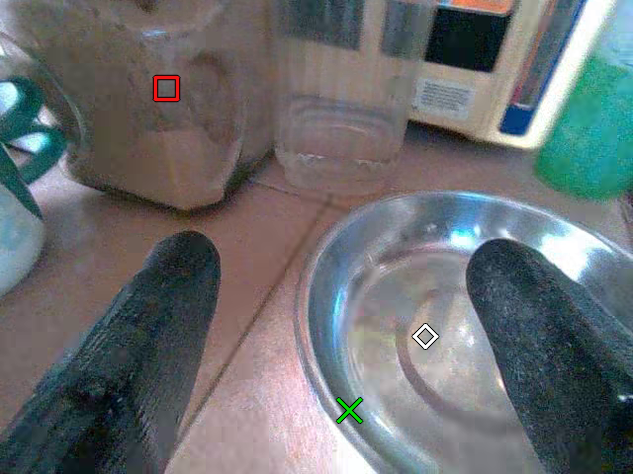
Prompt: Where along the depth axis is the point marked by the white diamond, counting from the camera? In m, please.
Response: around 0.180 meters

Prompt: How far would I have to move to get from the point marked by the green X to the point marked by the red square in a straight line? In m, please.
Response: around 0.153 meters

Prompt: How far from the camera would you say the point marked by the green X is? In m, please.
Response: around 0.154 meters

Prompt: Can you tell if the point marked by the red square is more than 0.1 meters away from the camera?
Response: yes

